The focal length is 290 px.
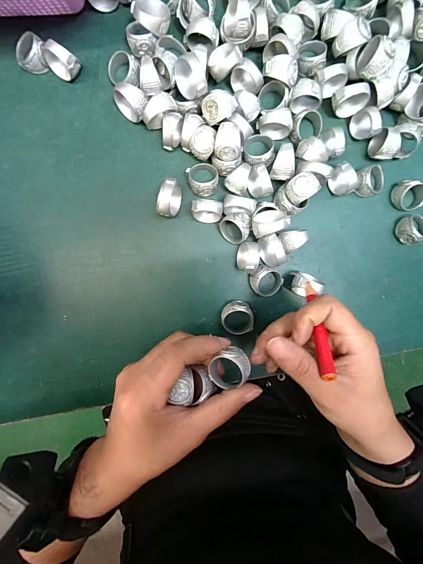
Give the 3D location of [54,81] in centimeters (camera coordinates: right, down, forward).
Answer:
(-12.7, -16.2, 23.8)

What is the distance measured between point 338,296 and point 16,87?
1.052 feet

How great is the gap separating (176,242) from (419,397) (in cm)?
22.3

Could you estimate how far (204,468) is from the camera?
0.339 metres

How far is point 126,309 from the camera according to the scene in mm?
253

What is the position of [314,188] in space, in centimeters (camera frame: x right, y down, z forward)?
(7.9, -7.1, 22.5)

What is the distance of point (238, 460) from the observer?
34.8cm

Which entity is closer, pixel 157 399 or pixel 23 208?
pixel 157 399

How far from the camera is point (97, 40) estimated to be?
0.238 metres

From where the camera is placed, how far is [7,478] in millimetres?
173

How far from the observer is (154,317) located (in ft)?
0.835

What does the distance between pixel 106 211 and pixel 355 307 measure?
0.232m

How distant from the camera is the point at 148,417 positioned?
0.166 metres

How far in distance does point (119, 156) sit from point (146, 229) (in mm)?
64

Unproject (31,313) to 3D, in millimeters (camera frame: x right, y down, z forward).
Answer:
(-152, 27, 249)

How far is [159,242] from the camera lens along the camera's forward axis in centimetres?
25.0

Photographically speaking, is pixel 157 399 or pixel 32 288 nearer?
pixel 157 399

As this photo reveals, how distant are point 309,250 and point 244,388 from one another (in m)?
0.137

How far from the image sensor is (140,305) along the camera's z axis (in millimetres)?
253

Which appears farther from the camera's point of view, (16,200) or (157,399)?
(16,200)

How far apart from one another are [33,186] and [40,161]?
0.071 feet
